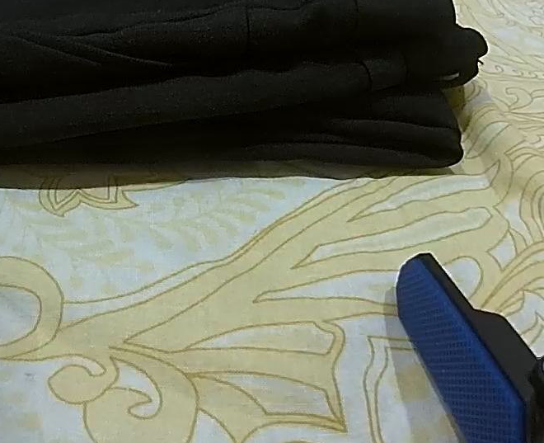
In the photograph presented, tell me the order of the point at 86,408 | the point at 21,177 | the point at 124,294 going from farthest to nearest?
the point at 21,177
the point at 124,294
the point at 86,408

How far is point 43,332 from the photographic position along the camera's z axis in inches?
4.09

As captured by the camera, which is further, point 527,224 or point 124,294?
point 527,224

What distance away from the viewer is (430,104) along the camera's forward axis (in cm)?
15.2

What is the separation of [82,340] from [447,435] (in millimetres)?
81

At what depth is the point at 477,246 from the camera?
13.1cm

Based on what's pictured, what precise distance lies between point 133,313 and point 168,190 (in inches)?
1.61

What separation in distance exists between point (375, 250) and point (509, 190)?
5.1 centimetres

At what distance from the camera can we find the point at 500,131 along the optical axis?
163 millimetres

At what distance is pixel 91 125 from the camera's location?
128mm

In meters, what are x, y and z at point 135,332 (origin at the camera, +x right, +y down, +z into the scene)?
(-0.029, 0.025, 0.108)

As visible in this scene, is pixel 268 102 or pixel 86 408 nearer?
pixel 86 408

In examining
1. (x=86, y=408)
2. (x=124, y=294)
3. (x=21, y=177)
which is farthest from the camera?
(x=21, y=177)

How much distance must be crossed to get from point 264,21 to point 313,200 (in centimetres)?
5.1

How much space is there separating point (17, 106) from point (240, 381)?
0.094m

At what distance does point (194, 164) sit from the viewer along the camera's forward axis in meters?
0.147

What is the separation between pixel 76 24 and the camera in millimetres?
127

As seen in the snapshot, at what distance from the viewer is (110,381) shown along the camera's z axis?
99 mm

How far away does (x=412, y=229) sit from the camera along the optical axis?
0.136 m

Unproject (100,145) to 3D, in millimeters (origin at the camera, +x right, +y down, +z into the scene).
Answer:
(-50, -21, 141)

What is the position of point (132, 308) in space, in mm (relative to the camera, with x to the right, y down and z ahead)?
(-31, 20, 112)

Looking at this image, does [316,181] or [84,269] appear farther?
[316,181]

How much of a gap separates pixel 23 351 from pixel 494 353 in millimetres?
94
